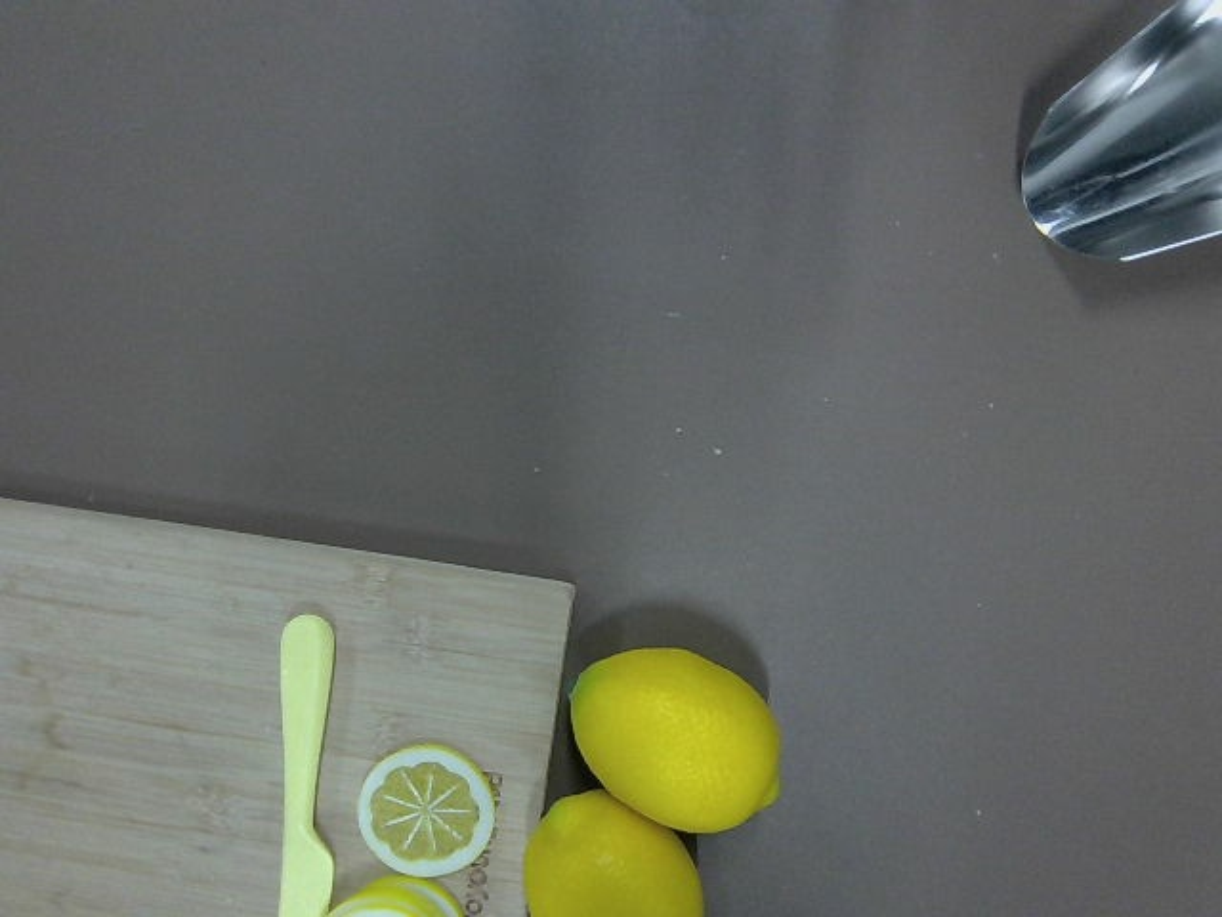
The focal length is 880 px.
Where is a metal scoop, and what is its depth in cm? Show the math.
Location: (1121, 167)
Opposite edges: (1121, 48), (1121, 258)
Size in the image = 258 - 48 = 210 px
True size ~ 8.2 cm
Distance = focal length * true size / size in the image = 880 * 8.2 / 210 = 34.4 cm
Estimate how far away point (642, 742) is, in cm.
34.3
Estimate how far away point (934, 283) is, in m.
0.38
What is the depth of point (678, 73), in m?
0.38
